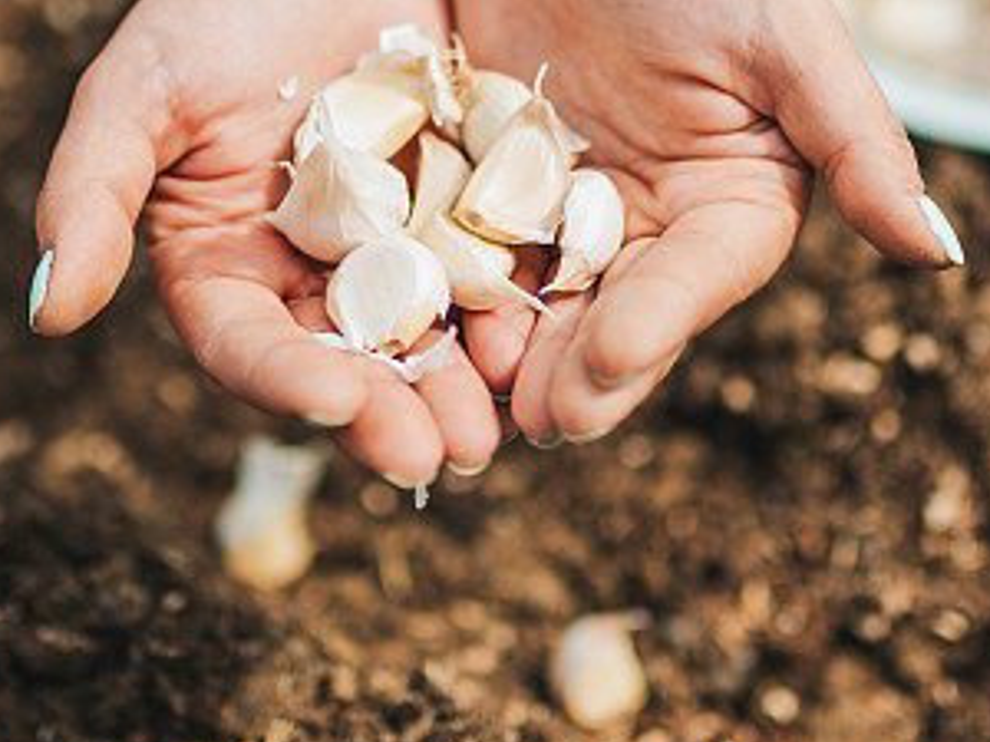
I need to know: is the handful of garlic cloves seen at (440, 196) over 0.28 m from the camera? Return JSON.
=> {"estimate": true}
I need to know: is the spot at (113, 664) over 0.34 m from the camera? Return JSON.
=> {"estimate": true}
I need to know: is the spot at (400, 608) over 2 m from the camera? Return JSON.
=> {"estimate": false}
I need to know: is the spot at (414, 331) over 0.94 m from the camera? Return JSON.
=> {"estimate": false}
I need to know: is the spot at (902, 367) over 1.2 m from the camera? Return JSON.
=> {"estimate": false}
